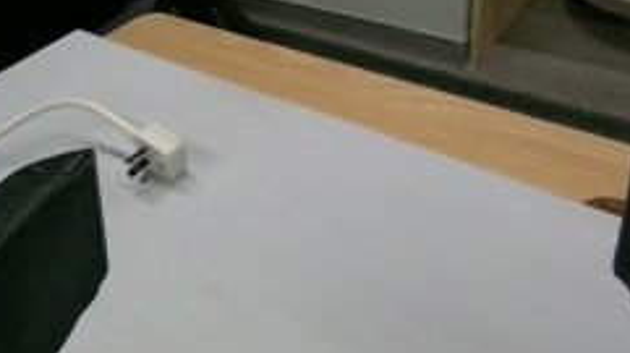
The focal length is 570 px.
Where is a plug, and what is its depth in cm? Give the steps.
Pixel: (158, 158)
Endpoints: (140, 149), (183, 168)
Size in pixels = sqrt((183 - 140)^2 + (168 - 149)^2) = 47 px
Real size ≈ 3.2 cm
Depth = focal length * real size / size in pixels = 570 * 3.2 / 47 = 38.8 cm
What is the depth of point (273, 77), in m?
0.536
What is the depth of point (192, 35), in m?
0.621
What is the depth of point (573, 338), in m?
0.282
